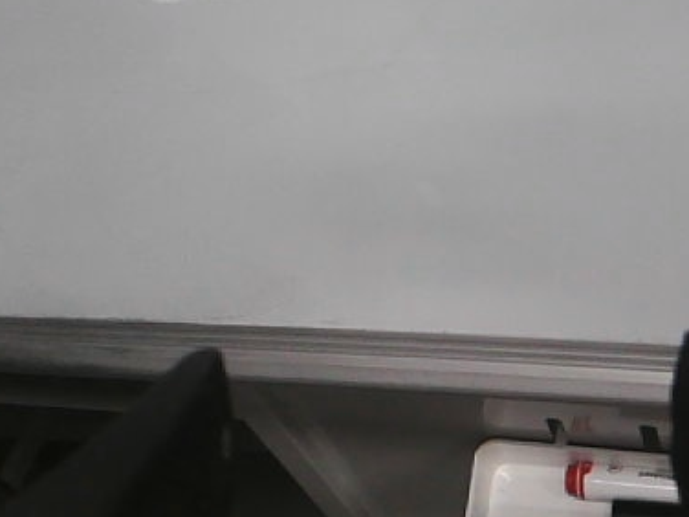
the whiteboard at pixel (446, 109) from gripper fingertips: 16.5 cm
